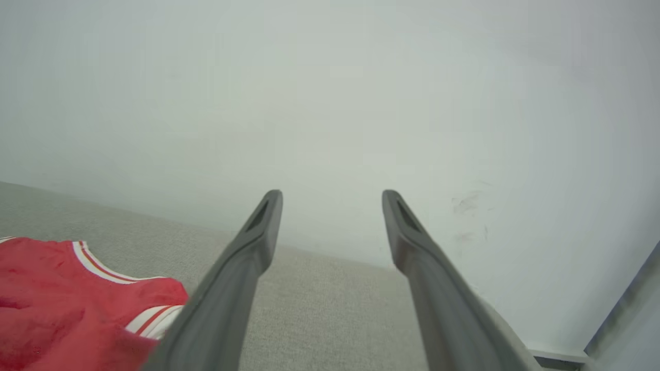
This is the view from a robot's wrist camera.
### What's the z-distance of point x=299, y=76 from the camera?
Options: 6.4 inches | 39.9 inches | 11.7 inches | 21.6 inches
21.6 inches

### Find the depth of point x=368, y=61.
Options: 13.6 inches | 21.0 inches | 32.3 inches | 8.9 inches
21.0 inches

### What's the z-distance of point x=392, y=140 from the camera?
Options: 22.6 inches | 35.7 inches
22.6 inches

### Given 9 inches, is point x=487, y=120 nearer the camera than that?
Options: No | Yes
No

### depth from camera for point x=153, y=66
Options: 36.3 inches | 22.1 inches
22.1 inches

